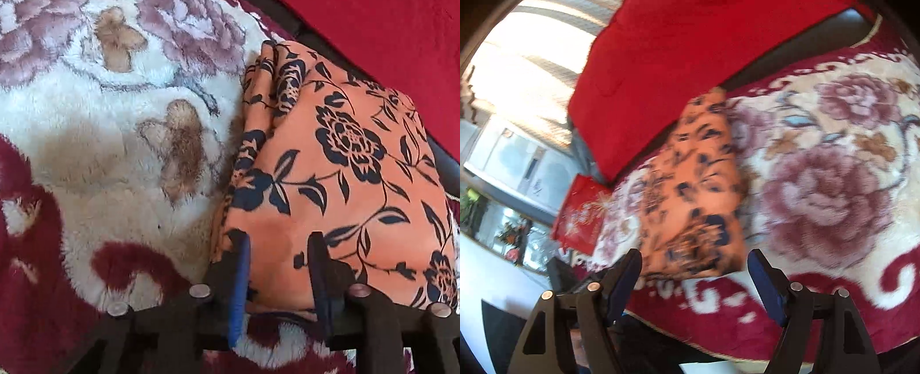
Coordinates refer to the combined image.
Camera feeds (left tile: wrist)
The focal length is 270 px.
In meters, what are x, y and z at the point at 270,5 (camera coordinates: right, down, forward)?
(0.054, -0.291, 0.364)

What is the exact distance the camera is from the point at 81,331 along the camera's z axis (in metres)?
0.102

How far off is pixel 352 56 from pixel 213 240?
0.423 metres

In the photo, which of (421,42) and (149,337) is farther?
(421,42)

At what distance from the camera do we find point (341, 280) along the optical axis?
85mm

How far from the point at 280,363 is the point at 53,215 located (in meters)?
0.161

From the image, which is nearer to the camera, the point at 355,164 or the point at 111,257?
the point at 111,257

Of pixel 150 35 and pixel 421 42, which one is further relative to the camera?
pixel 421 42

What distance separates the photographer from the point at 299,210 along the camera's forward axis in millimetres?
154

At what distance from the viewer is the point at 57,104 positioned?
0.126 meters

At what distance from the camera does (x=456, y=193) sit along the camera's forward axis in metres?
0.614

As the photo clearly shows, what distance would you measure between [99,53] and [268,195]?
0.473ft

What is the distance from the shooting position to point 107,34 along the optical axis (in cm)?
15.5

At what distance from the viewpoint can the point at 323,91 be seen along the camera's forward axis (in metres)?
0.210

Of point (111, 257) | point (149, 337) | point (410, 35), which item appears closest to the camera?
point (149, 337)

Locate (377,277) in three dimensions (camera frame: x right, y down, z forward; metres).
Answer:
(0.089, 0.059, 0.145)

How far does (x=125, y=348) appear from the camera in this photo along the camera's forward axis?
61mm

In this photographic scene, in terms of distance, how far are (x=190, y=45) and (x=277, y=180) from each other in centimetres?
14.3

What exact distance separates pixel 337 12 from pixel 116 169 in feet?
1.404

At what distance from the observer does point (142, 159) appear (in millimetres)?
157

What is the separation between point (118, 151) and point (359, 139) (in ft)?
0.576

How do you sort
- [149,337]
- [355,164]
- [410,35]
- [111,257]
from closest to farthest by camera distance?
[149,337] < [111,257] < [355,164] < [410,35]

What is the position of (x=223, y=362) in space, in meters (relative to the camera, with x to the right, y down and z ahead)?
(-0.008, 0.106, 0.140)
